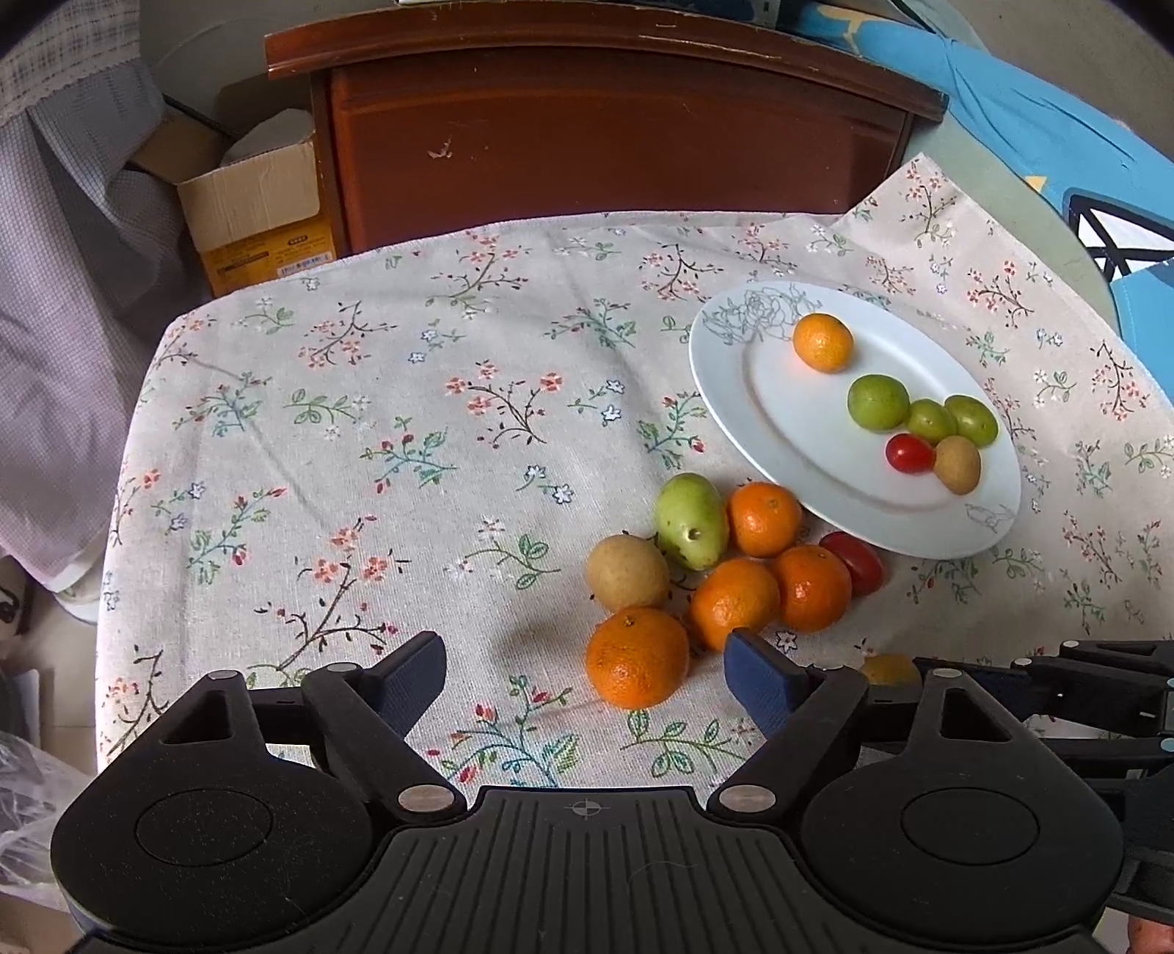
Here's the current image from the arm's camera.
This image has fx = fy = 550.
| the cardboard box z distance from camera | 332 mm. |
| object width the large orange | 33 mm. |
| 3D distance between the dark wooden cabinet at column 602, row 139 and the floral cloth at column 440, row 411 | 209 mm. |
